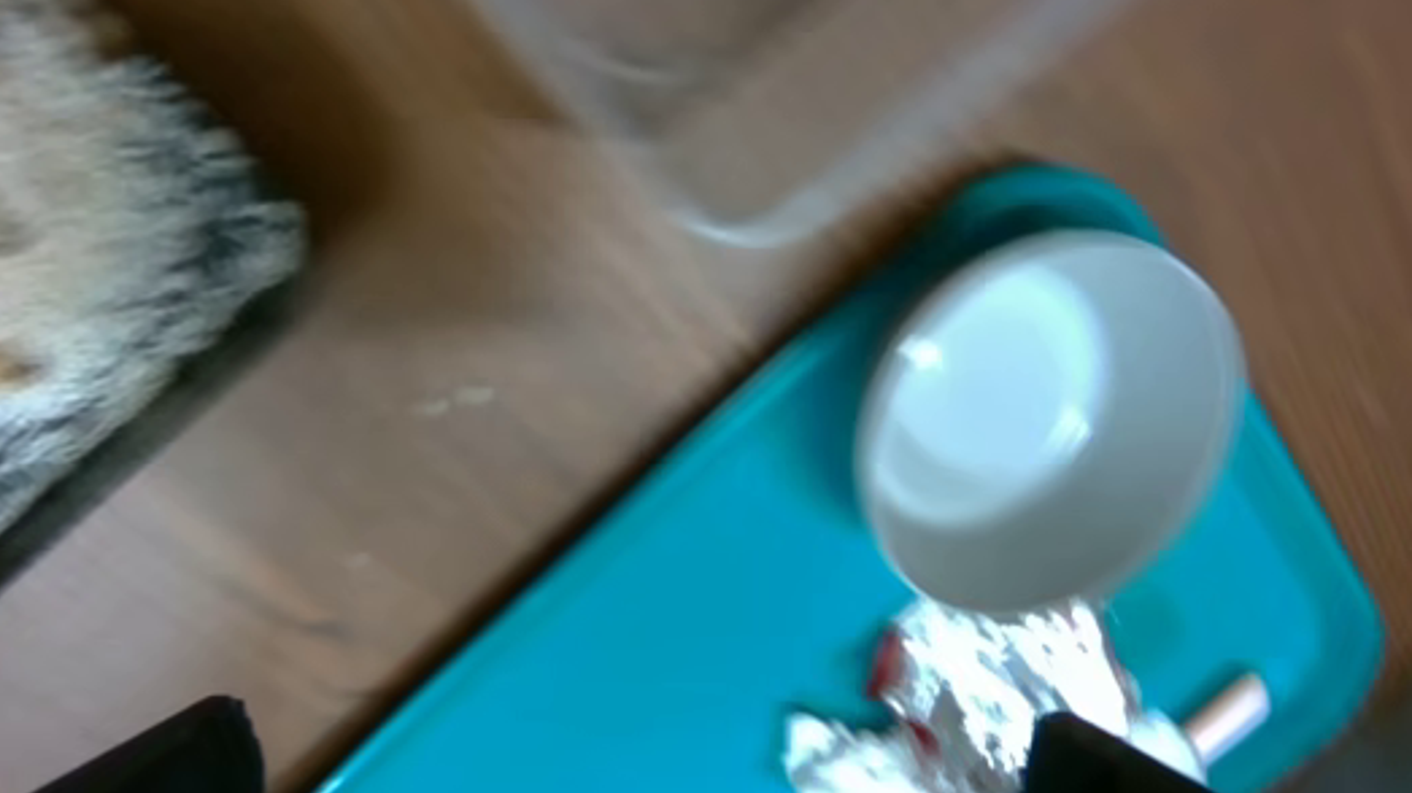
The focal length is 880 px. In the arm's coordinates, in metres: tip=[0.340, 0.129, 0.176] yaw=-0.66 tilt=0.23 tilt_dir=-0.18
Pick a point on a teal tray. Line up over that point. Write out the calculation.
Teal tray: at (565, 791)
Going straight down, the gripper lands at: (517, 338)
Error right in the picture ~ 0.011 m
Error up in the picture ~ -0.171 m
Picture right, in the arm's axes = (cos(yaw), sin(yaw)) = (cos(-0.66), sin(-0.66)) = (0.790, -0.613)
Picture up, in the arm's axes = (-sin(yaw), cos(yaw)) = (0.613, 0.790)
Move = error right * picture right + error up * picture up = 0.011 * (0.790, -0.613) + (-0.171) * (0.613, 0.790) = (-0.096, -0.142) m
Target = tip + move = (0.340, 0.129) + (-0.096, -0.142) = (0.244, -0.013) m
Length of the move = sqrt((-0.096)**2 + (-0.142)**2) = 0.171 m
Lined up to begin with (within 0.02 m)? 0.171 >= 0.02, so no
